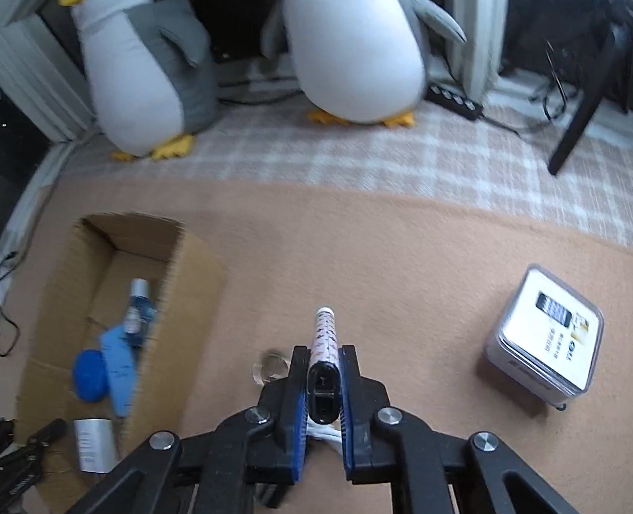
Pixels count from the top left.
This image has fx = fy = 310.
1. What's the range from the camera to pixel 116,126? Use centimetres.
30.0 centimetres.
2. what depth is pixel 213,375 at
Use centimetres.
It's roughly 20.7 centimetres from the lens.
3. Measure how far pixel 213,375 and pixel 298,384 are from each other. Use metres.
Just about 0.141 metres.
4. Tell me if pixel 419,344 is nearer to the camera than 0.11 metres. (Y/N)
N
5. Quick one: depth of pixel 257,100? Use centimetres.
34.7 centimetres, roughly.
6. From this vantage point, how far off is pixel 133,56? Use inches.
Around 9.3 inches.
